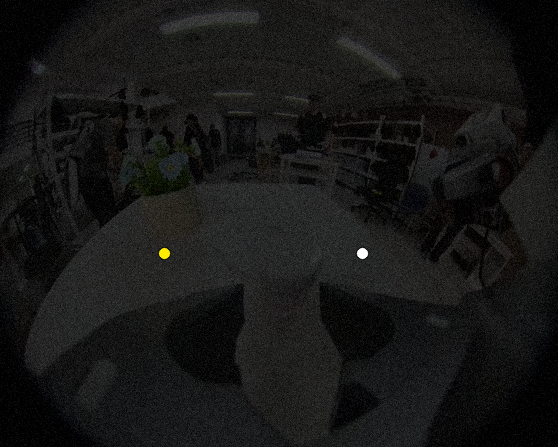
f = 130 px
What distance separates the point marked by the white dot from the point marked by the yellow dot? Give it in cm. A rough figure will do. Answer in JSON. {"answer_cm": 33}
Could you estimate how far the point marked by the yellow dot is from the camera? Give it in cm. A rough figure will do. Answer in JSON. {"answer_cm": 17}
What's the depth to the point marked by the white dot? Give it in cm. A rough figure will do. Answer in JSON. {"answer_cm": 21}
